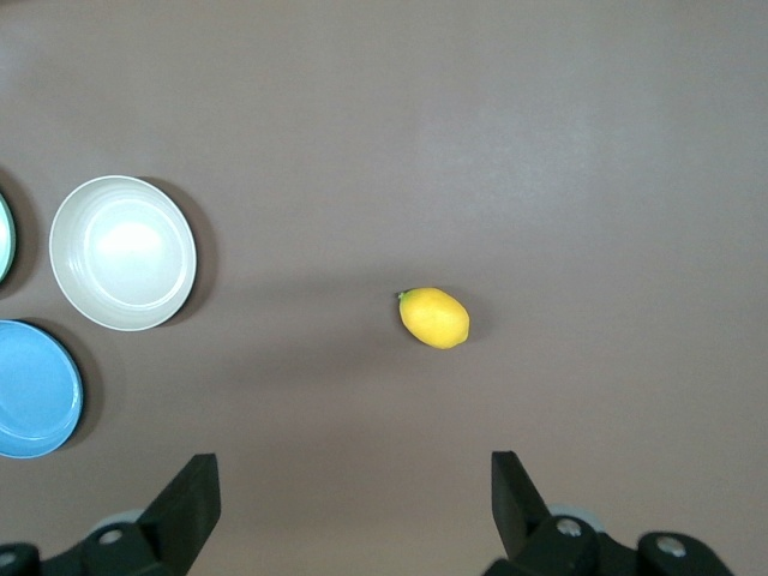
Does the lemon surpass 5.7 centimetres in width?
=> yes
